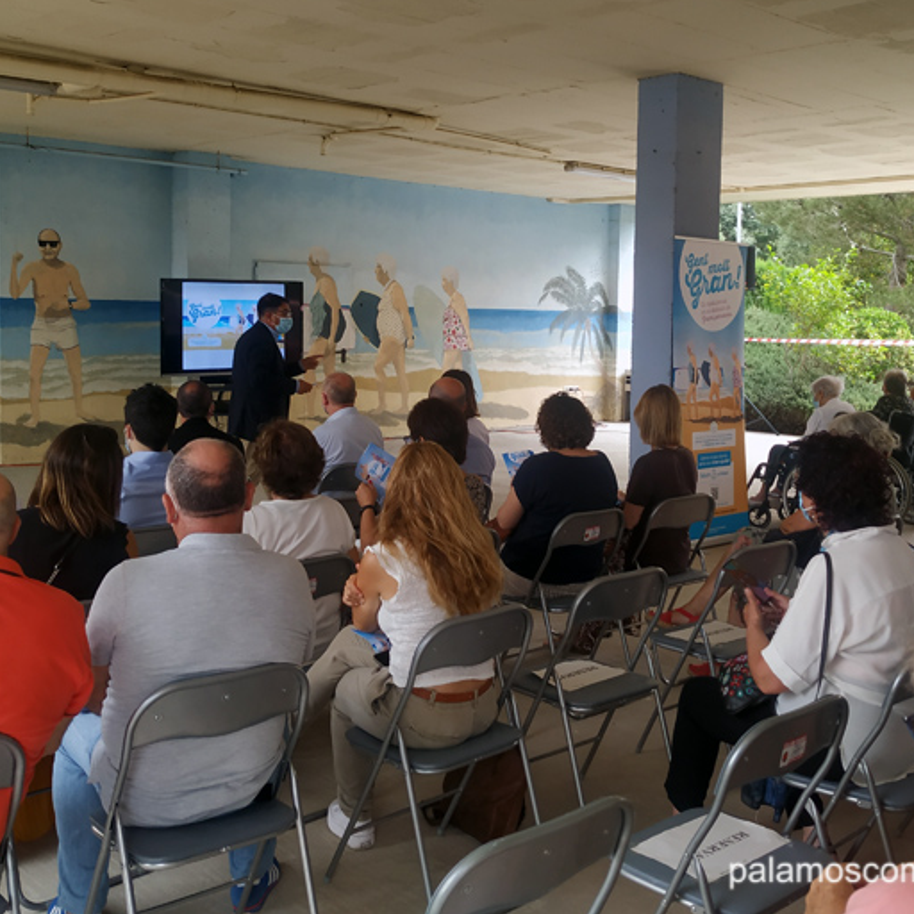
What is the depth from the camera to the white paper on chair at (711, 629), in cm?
392.8
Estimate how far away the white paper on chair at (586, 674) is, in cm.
339.0
